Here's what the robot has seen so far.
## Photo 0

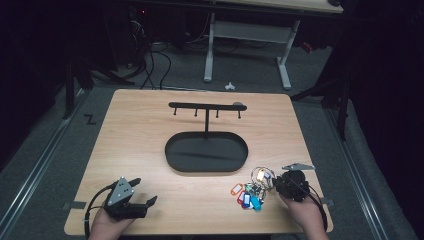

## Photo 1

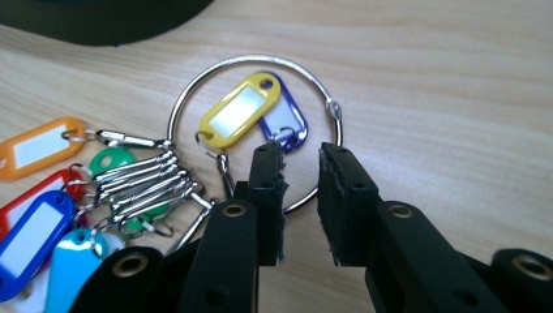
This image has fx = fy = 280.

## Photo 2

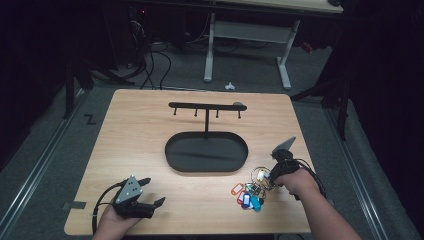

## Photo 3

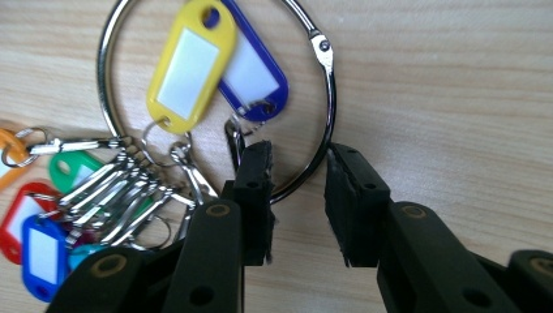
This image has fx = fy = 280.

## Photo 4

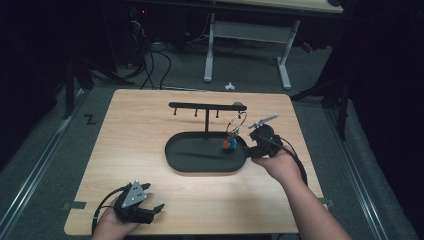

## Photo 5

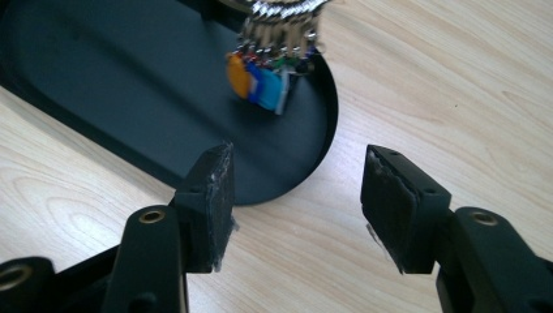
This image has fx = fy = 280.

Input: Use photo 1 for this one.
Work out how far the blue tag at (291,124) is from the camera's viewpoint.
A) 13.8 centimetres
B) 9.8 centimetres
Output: A
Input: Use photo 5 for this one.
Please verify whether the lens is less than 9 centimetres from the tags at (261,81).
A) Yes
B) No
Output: B
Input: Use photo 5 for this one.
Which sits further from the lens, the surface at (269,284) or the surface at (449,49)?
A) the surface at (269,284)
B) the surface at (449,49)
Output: B
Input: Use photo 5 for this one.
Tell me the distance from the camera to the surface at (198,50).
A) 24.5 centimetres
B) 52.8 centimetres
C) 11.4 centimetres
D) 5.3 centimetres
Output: A
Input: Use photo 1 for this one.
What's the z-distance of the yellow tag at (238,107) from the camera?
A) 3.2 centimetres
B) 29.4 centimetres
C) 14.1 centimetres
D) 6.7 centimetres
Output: C
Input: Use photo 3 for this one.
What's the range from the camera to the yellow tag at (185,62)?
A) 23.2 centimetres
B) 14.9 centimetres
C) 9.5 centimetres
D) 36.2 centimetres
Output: C
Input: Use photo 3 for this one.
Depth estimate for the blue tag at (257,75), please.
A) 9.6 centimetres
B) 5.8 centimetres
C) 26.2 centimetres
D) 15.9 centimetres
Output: A
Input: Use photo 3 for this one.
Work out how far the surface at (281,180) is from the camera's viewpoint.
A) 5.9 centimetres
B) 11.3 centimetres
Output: B
